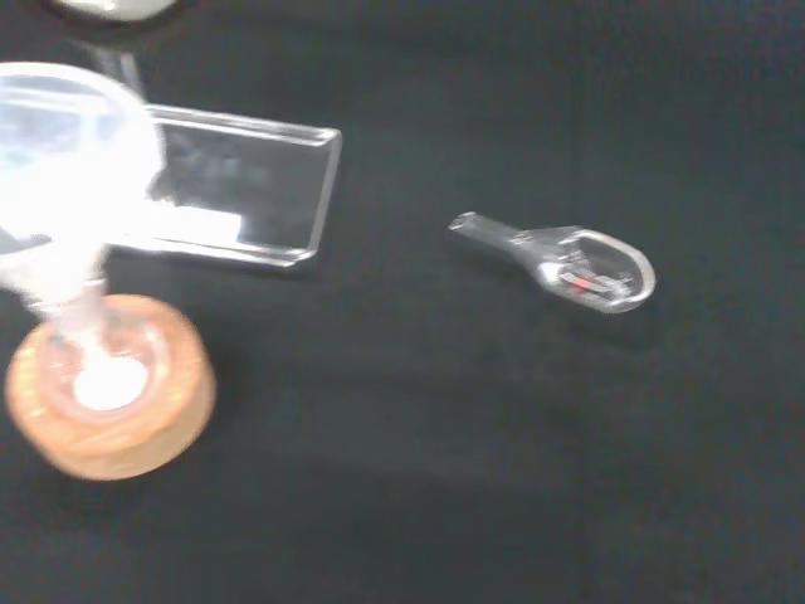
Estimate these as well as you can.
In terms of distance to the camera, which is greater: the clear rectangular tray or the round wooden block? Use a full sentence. Between the clear rectangular tray and the round wooden block, the more distant from the lens is the clear rectangular tray.
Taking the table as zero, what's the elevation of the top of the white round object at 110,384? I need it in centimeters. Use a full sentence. The top of the white round object at 110,384 is 3.7 centimetres above the table.
